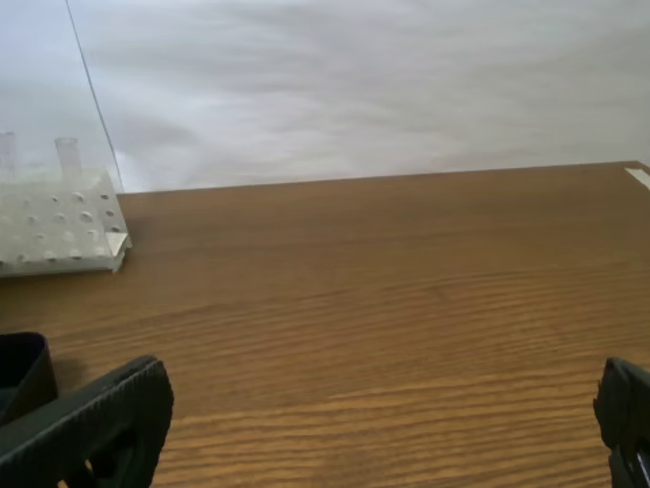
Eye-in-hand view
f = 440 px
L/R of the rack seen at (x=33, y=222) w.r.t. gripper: left
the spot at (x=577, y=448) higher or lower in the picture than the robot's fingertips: lower
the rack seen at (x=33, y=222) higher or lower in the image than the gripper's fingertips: higher
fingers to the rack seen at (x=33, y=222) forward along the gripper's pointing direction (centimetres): 26
